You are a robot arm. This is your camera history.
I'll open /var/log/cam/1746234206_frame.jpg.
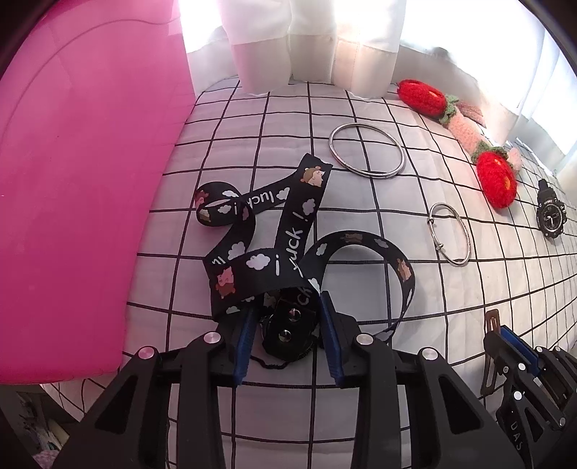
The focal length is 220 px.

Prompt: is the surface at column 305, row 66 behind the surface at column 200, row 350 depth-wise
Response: Yep

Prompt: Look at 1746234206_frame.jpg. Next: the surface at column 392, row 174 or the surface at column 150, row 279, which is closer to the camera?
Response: surface at column 150, row 279

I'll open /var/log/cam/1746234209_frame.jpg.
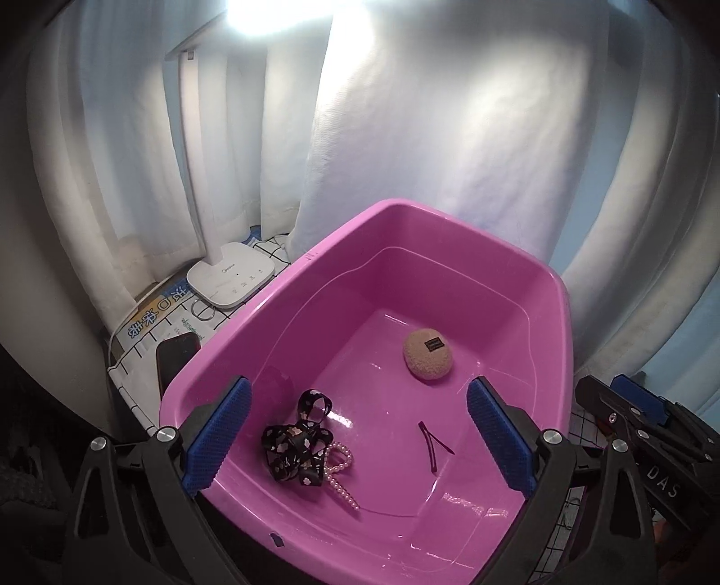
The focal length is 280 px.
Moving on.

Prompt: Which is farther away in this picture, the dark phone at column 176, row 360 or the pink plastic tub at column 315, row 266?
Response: dark phone

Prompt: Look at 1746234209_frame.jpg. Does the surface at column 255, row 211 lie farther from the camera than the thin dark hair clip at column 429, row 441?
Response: Yep

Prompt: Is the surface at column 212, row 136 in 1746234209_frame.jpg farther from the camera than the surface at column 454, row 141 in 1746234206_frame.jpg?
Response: Yep

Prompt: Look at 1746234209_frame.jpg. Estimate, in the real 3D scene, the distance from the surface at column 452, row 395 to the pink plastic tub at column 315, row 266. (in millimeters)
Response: 257

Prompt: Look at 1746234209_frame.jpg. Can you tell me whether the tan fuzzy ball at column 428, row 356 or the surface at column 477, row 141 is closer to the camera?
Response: surface at column 477, row 141

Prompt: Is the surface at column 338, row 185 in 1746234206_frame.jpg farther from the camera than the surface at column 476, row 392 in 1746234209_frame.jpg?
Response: Yep

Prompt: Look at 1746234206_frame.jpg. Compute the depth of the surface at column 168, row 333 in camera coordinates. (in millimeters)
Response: 122

